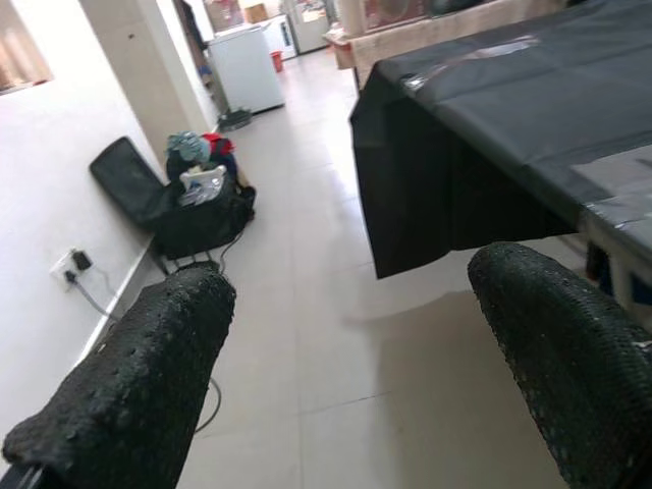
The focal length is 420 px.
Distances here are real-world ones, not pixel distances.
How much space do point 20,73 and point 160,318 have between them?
1684mm

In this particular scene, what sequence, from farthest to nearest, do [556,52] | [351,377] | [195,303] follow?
[351,377] → [556,52] → [195,303]

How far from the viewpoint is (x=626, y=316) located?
6.6cm

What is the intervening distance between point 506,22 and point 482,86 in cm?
88.7

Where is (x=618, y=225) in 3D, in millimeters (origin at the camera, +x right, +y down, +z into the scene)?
(142, -8, 202)

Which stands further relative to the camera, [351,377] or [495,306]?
[351,377]

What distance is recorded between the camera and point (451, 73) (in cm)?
49.1

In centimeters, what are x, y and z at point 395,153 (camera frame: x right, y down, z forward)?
(13.1, -17.3, 80.3)

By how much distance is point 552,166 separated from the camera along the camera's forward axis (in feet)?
0.865

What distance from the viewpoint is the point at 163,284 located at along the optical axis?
0.276ft

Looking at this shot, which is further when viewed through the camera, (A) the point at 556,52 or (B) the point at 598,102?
(A) the point at 556,52

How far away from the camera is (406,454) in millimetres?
799

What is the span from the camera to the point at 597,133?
27.8cm

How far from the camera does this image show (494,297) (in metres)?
0.093

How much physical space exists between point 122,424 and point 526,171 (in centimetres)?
28.4

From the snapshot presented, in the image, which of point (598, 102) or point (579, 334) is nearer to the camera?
point (579, 334)

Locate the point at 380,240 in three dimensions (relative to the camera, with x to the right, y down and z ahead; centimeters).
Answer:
(11.6, -0.4, 92.1)

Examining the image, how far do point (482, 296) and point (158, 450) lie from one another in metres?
0.075

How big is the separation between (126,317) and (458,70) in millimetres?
510

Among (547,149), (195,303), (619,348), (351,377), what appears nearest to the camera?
(619,348)

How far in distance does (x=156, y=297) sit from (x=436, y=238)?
0.880 metres

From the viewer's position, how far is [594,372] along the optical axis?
2.46 inches

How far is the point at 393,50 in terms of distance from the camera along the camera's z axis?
113.2 cm
